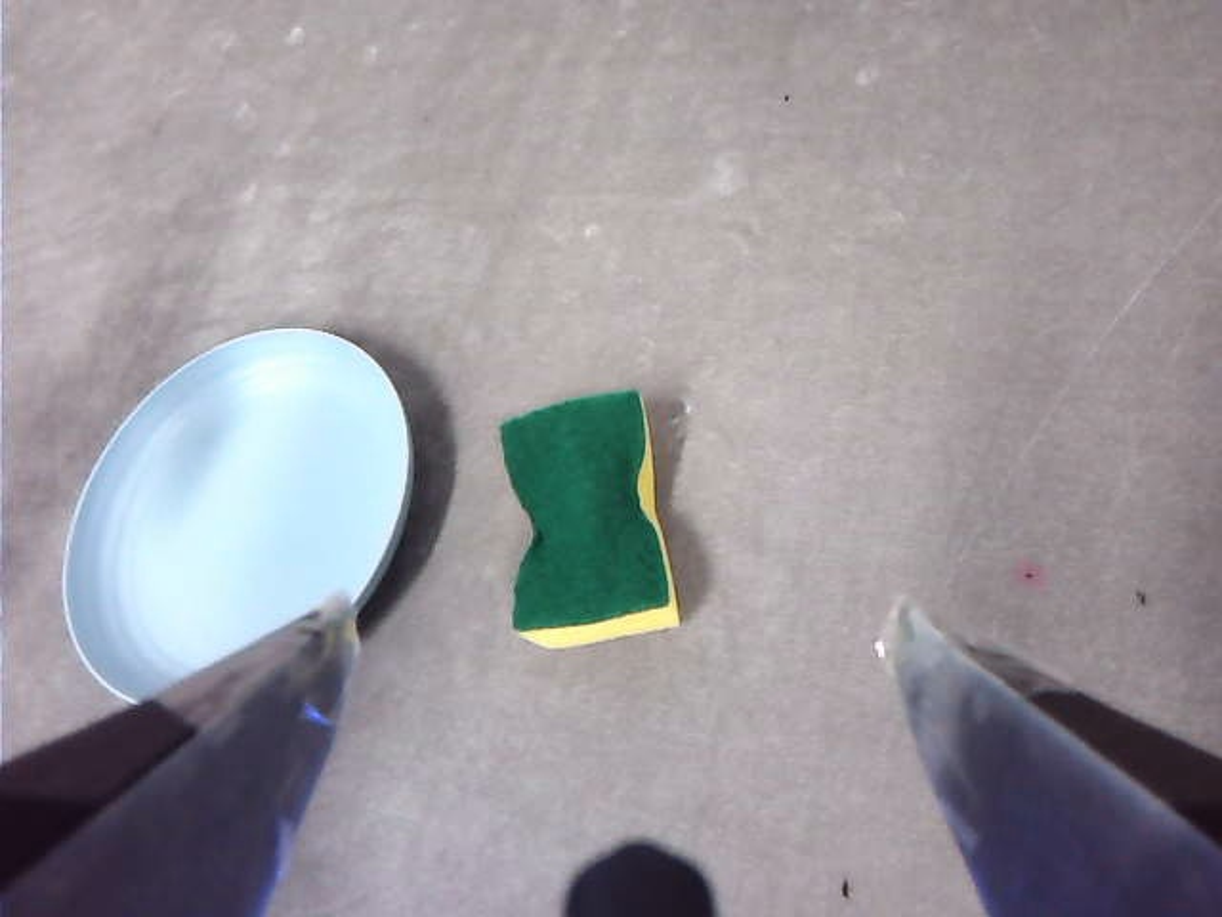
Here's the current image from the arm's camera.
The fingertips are 22 cm off the table.
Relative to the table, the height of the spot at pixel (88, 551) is 2 cm.
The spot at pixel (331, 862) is 0 cm above the table.
